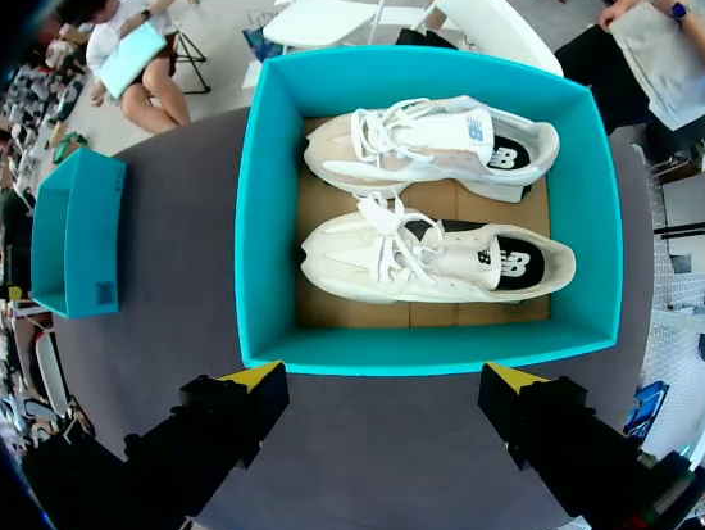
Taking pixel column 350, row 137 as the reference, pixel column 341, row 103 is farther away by 4 centimeters.
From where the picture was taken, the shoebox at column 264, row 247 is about 25 centimeters away.
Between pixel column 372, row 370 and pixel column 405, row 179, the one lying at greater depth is pixel column 405, row 179.
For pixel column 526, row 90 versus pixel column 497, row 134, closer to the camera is pixel column 526, row 90.
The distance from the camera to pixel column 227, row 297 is 36 centimeters.
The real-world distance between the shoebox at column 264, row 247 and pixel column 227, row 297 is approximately 16 centimeters.
